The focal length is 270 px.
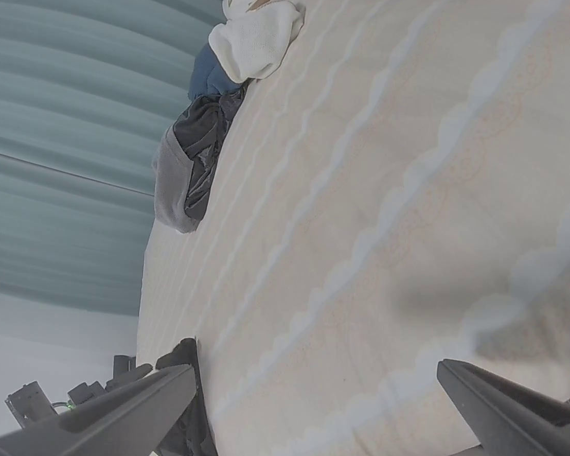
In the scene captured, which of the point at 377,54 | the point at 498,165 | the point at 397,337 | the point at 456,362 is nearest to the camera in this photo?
the point at 456,362

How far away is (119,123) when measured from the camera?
1.462 m

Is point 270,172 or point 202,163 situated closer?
point 270,172

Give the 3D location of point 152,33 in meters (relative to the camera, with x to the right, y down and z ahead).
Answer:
(-0.746, -1.056, 1.200)

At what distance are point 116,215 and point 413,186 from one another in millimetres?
2205

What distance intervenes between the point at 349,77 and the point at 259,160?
16.0 centimetres

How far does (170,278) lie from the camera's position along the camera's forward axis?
2.299 ft

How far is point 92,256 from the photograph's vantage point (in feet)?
6.679

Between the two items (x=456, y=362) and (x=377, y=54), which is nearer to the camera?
(x=456, y=362)

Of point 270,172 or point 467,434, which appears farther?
point 270,172

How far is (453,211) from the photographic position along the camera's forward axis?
0.112 meters

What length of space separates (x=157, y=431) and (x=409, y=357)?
4.47 inches

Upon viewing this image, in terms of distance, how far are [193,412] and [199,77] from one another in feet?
1.913

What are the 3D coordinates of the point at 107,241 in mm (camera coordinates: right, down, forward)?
(-1461, 99, 1992)

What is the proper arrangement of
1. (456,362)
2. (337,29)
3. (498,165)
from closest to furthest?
(456,362), (498,165), (337,29)

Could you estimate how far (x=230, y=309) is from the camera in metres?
0.313

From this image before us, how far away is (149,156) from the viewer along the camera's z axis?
5.416 ft

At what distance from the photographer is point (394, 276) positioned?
0.443ft

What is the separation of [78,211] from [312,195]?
219.8cm

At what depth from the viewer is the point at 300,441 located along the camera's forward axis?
0.539ft

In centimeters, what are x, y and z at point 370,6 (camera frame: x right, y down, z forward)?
(7.7, -21.4, 20.6)

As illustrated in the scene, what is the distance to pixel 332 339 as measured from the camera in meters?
0.163

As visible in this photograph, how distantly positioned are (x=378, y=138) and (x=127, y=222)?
2191mm
